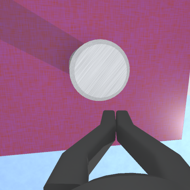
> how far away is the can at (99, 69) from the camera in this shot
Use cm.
approx. 14.0 cm
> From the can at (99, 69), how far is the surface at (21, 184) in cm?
approx. 128.3 cm
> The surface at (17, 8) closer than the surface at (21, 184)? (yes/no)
yes
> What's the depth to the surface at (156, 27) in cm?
approx. 27.4 cm
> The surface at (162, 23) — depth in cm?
approx. 27.4 cm
